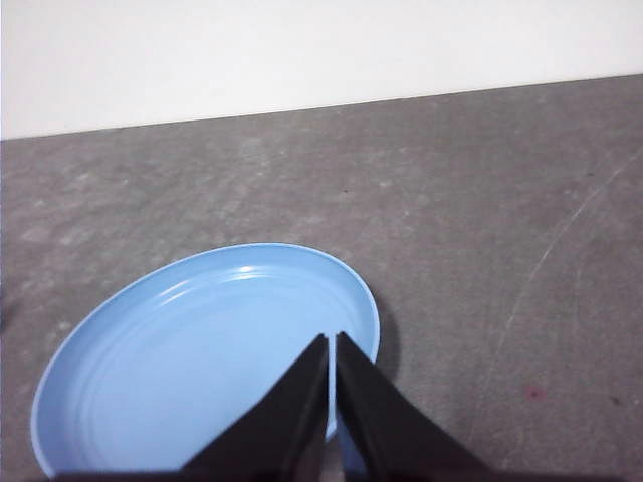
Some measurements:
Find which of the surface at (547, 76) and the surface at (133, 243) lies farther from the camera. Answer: The surface at (547, 76) is further away.
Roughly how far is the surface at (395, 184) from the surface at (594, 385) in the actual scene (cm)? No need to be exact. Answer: Somewhere around 27 centimeters.
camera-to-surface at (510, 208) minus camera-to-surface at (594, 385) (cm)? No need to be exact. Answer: The surface at (510, 208) is farther by 15 centimeters.
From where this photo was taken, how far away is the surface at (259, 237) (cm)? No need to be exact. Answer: 41 centimeters, roughly.
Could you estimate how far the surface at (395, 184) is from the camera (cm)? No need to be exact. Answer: 46 centimeters, roughly.
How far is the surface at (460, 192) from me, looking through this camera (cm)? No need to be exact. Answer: Estimated at 43 centimeters.
